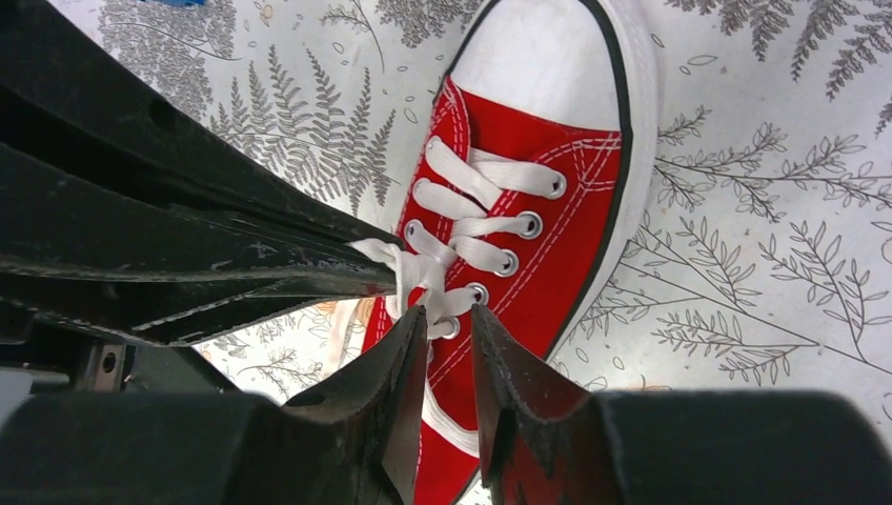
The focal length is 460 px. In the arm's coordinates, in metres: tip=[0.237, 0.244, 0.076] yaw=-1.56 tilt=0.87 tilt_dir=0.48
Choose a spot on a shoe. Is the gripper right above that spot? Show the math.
Shoe: pixel (525, 207)
Where the gripper would land: (469, 304)
Error right in the picture: about 0.017 m
Error up in the picture: about 0.034 m
Picture right, in the arm's axes = (cos(yaw), sin(yaw)) = (cos(-1.56), sin(-1.56)) = (0.011, -1.000)
Picture up, in the arm's axes = (-sin(yaw), cos(yaw)) = (1.000, 0.011)
Move = error right * picture right + error up * picture up = 0.017 * (0.011, -1.000) + 0.034 * (1.000, 0.011) = (0.034, -0.017) m
New position = tip + move = (0.237, 0.244) + (0.034, -0.017) = (0.271, 0.227) m
Length of the move = sqrt(0.034^2 + (-0.017)^2) = 0.038 m
Lined up (within 0.02 m)? 0.038 >= 0.02, so no
